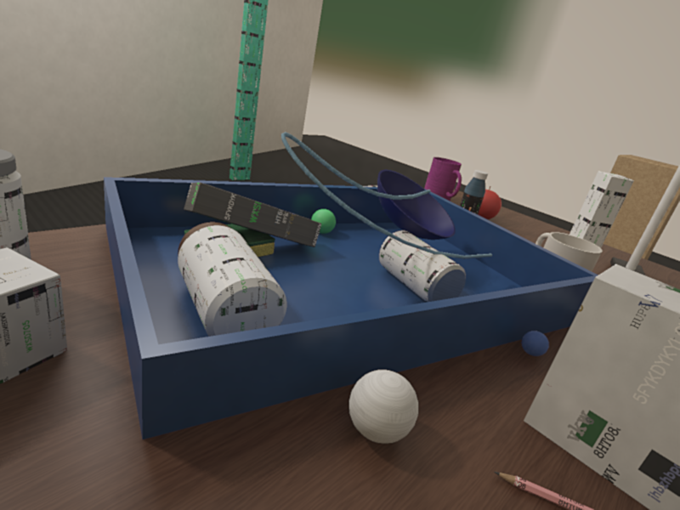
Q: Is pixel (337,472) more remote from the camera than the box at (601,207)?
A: No
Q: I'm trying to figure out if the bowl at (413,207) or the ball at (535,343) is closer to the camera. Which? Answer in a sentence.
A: The closer one is the ball.
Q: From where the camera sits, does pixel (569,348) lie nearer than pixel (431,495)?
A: No
